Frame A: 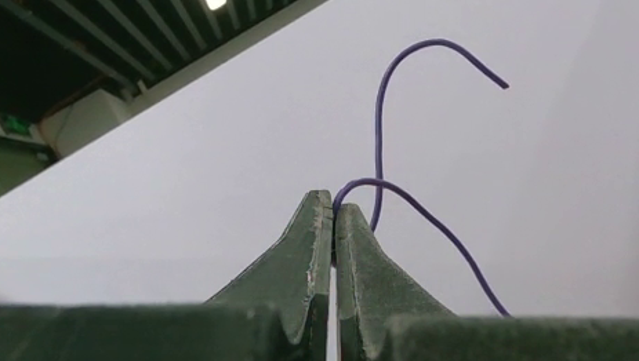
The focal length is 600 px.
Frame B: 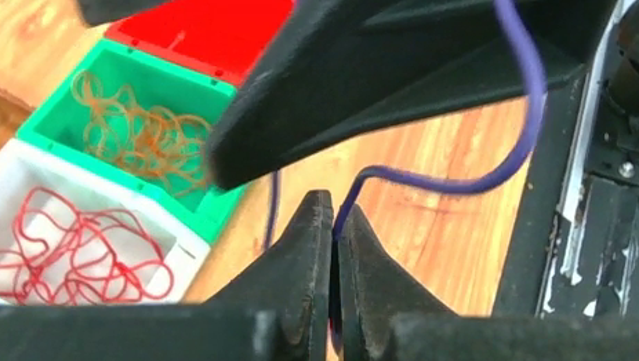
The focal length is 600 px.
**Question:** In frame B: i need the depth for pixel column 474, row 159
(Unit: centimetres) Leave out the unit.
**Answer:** 56.3

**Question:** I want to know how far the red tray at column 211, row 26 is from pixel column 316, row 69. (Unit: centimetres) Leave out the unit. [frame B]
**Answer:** 57.7

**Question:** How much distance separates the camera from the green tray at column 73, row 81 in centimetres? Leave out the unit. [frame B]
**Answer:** 51.9

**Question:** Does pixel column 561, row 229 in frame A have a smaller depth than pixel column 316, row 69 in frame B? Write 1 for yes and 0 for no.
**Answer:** 0

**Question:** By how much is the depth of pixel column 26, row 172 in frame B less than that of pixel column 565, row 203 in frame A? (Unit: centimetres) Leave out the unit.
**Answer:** 25.1

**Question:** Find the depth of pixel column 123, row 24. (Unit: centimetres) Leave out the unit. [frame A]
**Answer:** 304.6

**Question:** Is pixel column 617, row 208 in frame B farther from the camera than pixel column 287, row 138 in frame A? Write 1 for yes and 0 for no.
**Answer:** 0

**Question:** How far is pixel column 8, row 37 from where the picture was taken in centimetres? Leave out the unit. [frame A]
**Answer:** 273.1

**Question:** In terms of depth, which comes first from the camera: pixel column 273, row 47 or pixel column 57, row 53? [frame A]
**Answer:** pixel column 273, row 47

